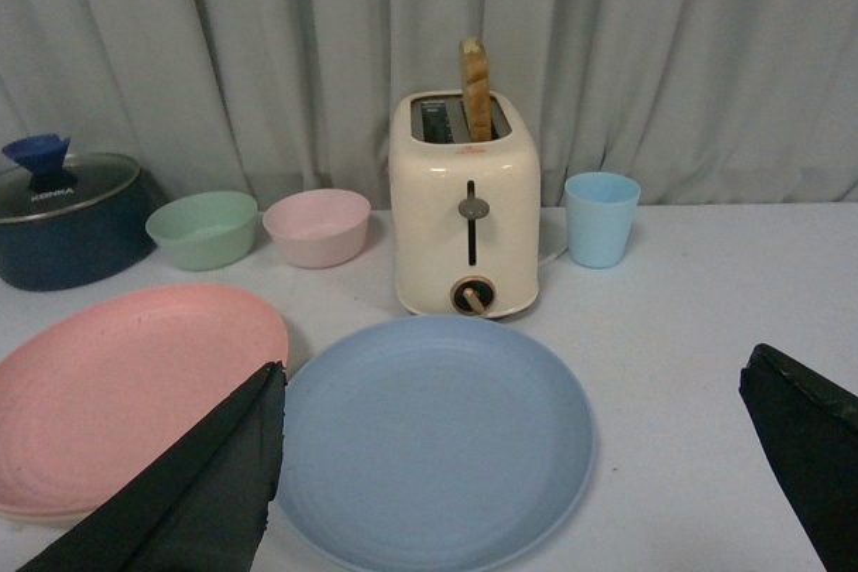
left shift needed to align gripper with the blue plate at [439, 431]? Return a boolean.
True
How far is it from the fingertips to the cream toaster at [464, 194] (cm)?
35.5cm
Project the fingertip-to-blue plate at [439, 431] vector onto the approach axis: how long is it (cm)?
21.1cm
